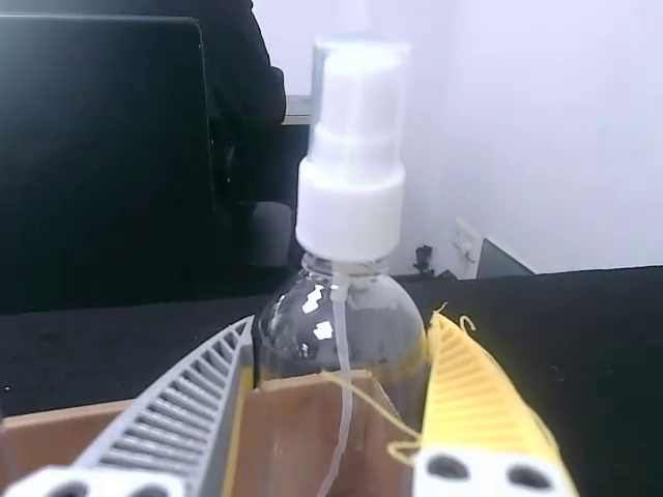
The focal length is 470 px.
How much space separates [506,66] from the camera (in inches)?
37.13

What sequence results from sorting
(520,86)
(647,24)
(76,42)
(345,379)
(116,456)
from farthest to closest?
(520,86) > (647,24) > (76,42) > (345,379) > (116,456)

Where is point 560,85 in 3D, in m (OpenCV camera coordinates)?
(0.414, -0.269, 0.812)

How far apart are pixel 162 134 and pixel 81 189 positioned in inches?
3.60

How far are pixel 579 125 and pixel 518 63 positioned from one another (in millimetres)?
200

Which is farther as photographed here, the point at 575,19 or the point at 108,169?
the point at 575,19

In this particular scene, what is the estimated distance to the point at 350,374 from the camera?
0.351 feet

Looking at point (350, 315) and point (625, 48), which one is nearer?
point (350, 315)

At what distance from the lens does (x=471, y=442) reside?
0.082m

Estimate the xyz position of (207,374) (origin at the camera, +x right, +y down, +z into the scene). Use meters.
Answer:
(-0.024, 0.028, 0.101)

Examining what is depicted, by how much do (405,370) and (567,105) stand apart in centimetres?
84.4

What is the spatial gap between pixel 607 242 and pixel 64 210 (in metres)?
0.772

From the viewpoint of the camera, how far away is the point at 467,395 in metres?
0.095

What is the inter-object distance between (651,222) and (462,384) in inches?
28.99

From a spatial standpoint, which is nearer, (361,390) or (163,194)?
(361,390)

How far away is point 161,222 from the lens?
0.474 meters

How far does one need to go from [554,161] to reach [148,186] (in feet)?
2.344

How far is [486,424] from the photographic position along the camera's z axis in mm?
87

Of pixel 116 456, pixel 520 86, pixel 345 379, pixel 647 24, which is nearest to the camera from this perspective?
pixel 116 456

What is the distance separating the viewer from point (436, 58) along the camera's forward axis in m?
1.187

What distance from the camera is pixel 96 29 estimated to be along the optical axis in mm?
386

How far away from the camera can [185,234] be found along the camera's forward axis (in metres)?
0.484

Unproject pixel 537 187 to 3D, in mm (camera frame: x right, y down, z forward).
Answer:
(417, -104, 906)
